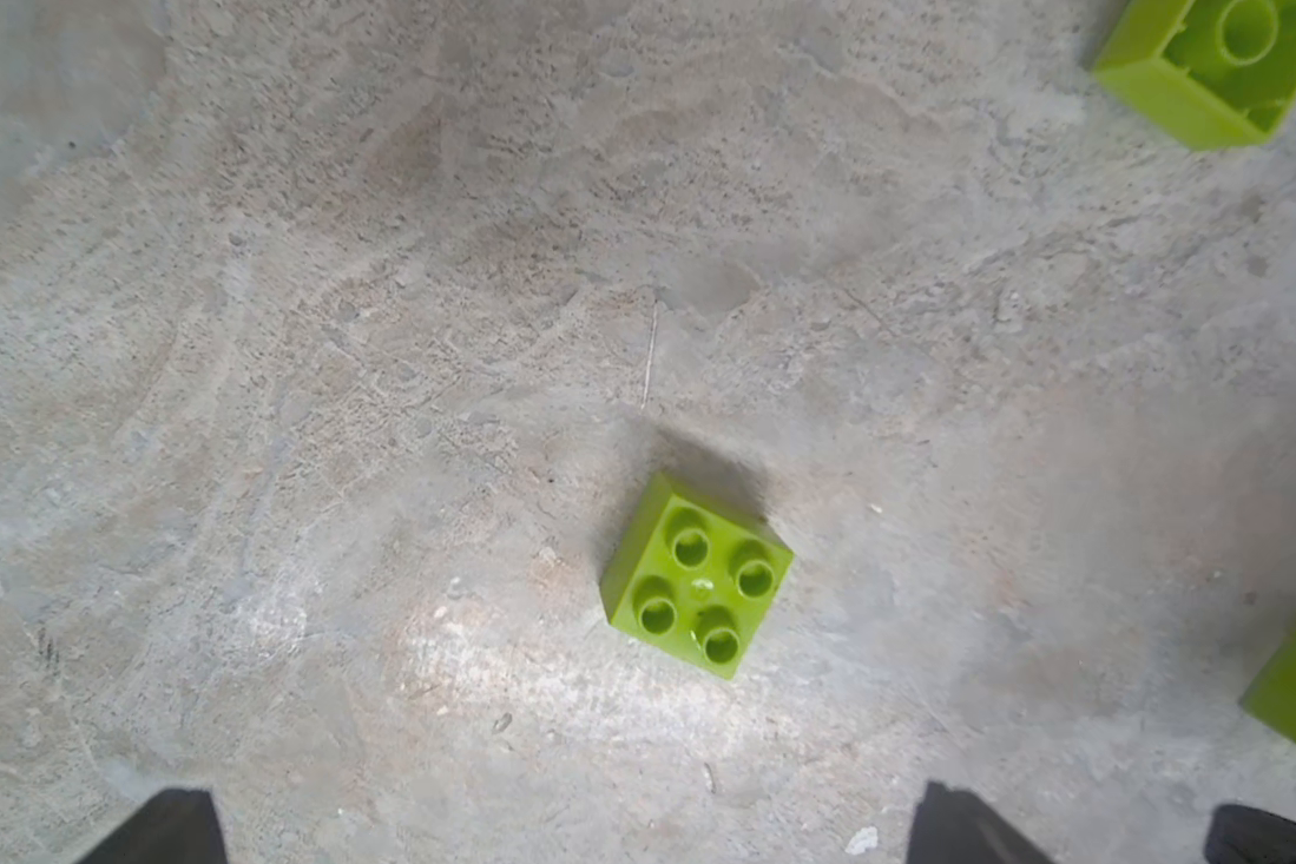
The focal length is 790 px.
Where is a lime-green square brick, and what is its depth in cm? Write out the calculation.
Position in the image: (691, 582)
Edges: (656, 645), (727, 510)
Apparent size = √((727 − 656)² + (645 − 510)²) = 153 px
Real size ≈ 3.1 cm
Distance = focal length × real size / apparent size = 790 × 3.1 / 153 = 16.0 cm
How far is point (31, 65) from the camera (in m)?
0.16
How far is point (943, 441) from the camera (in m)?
0.19
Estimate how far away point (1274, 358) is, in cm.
18.8
